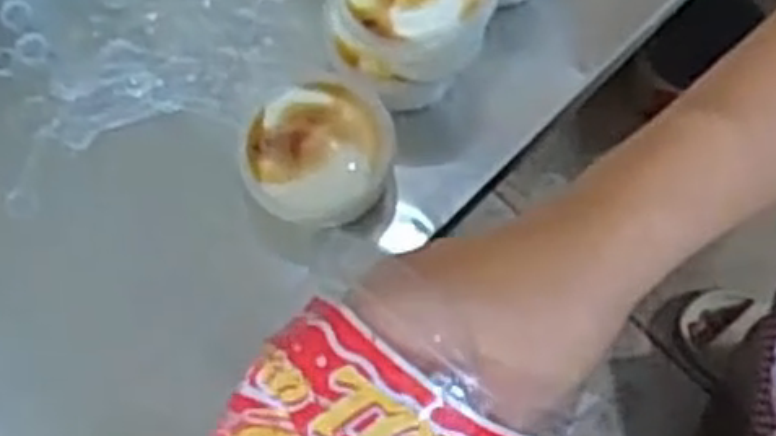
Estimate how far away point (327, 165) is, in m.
0.547
